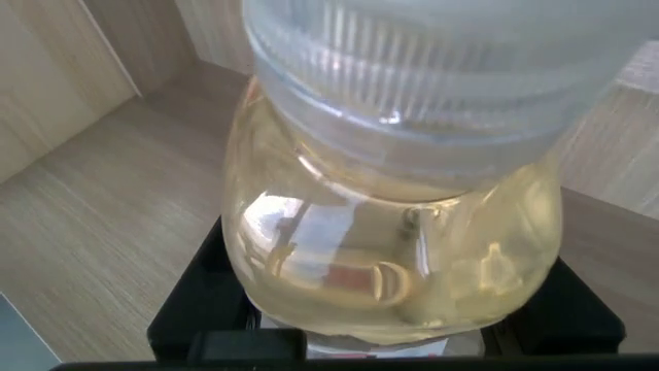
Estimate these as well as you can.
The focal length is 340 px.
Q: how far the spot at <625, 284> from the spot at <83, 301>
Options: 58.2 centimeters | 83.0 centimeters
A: 58.2 centimeters
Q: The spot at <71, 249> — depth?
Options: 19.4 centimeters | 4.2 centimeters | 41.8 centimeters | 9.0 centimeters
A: 41.8 centimeters
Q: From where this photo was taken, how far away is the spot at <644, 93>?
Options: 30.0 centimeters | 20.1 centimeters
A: 30.0 centimeters
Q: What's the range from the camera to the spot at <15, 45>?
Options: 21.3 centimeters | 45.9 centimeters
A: 45.9 centimeters
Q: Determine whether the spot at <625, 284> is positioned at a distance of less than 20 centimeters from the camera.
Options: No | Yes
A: No
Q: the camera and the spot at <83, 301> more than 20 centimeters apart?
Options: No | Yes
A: Yes
